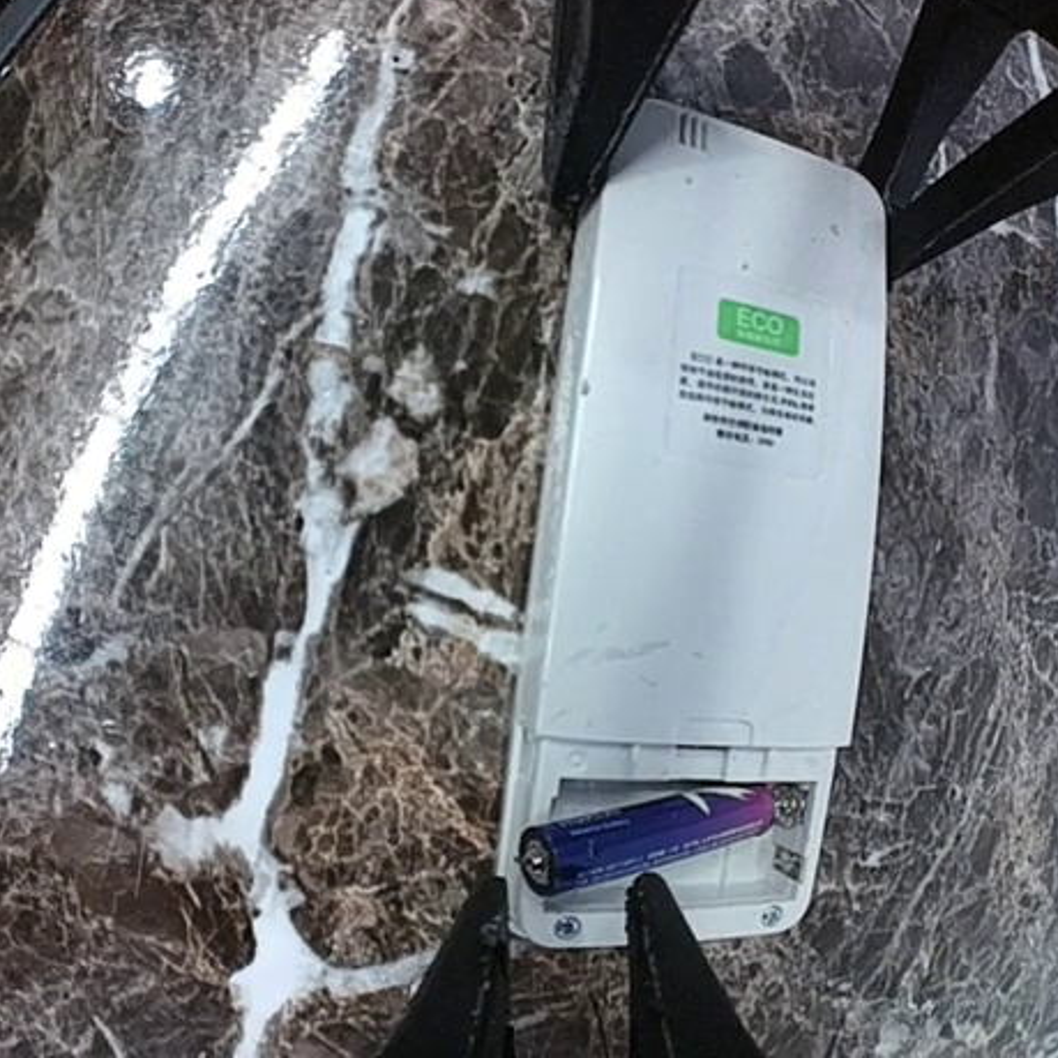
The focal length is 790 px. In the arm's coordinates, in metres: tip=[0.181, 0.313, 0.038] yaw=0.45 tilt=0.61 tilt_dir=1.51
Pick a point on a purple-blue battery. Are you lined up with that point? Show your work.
Purple-blue battery: at (595, 849)
Spot straight below the gripper: (524, 852)
Offset right in the picture ≈ 0.005 m
Offset up in the picture ≈ 0.006 m
Picture right, in the arm's axes = (cos(yaw), sin(yaw)) = (cos(0.45), sin(0.45)) = (0.900, 0.435)
Picture up, in the arm's axes = (-sin(yaw), cos(yaw)) = (-0.435, 0.900)
Move = offset right × picture right + offset up × picture up = 0.005 × (0.900, 0.435) + 0.006 × (-0.435, 0.900) = (0.002, 0.008) m
New position = tip + move = (0.181, 0.313) + (0.002, 0.008) = (0.183, 0.321) m
Distance to move = √(0.002² + 0.008²) = 0.008 m
Lined up (within 0.02 m)? 0.008 < 0.02, so yes
